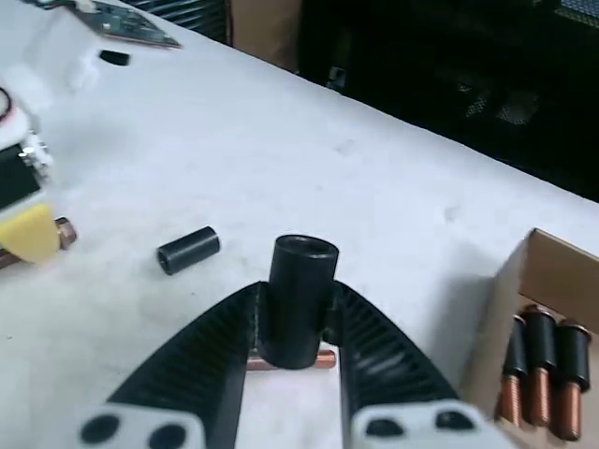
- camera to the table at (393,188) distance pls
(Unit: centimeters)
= 34.2
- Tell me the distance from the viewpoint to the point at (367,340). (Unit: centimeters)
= 10.3
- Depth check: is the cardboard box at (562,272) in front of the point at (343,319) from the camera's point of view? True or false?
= false
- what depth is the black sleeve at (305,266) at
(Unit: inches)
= 4.8
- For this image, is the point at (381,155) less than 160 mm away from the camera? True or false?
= false
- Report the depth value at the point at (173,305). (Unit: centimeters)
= 22.2
